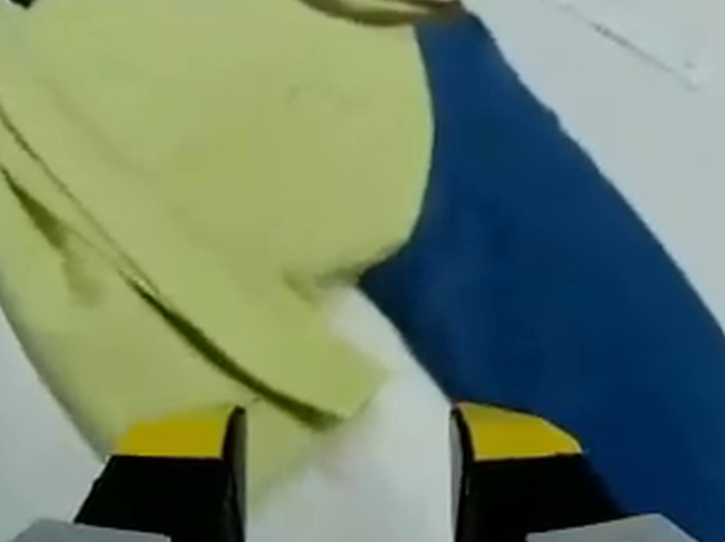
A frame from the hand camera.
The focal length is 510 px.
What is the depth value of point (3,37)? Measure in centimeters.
Roughly 25.3 cm.

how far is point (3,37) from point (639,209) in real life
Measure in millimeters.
Roughly 401 mm.

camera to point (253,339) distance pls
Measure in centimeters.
Roughly 15.7 cm.

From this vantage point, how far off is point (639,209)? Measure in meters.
Roughly 0.228 m.

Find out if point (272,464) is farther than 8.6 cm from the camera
Yes.

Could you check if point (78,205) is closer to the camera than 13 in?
Yes.

